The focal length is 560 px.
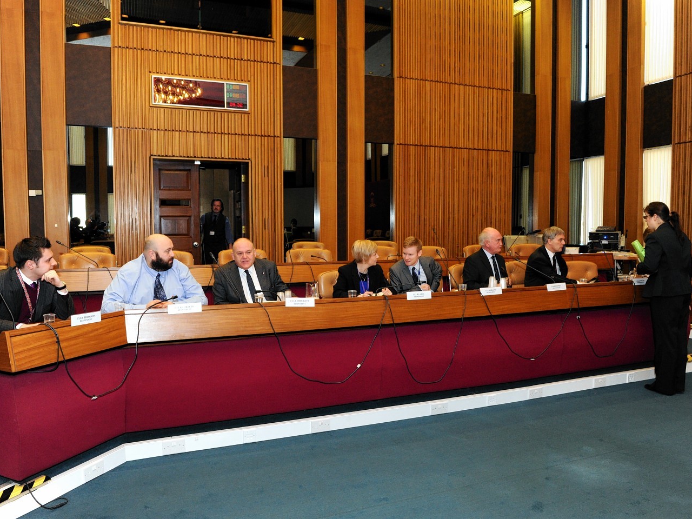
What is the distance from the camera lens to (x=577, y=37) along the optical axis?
1137 centimetres

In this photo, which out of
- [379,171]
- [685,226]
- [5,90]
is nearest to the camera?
[5,90]

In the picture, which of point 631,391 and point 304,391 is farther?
point 631,391

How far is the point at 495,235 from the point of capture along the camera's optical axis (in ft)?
16.0

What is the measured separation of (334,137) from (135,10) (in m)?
3.38

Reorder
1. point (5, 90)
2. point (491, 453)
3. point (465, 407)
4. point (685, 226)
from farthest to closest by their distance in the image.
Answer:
point (685, 226)
point (5, 90)
point (465, 407)
point (491, 453)

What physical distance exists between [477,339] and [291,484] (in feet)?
5.98

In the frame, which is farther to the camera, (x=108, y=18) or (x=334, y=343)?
(x=108, y=18)

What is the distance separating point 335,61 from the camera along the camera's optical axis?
8.87 metres

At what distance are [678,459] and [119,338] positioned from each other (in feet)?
10.1

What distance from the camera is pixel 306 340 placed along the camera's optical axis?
343 centimetres

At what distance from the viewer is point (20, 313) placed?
3.34m

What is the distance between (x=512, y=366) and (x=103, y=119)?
6.41 meters

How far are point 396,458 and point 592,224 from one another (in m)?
9.49

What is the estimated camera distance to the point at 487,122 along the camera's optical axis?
10.00m

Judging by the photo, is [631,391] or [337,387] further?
[631,391]

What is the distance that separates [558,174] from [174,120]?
7100mm

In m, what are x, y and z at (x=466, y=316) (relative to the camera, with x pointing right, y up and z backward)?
(0.84, -0.40, -3.92)

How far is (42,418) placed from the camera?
2580 millimetres

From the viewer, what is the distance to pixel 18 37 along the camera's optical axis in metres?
7.29

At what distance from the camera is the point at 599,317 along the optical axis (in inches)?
178

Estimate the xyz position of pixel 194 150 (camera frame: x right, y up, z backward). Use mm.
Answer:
(-2213, 1595, -8130)

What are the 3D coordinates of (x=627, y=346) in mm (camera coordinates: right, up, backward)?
(2336, -725, -4683)
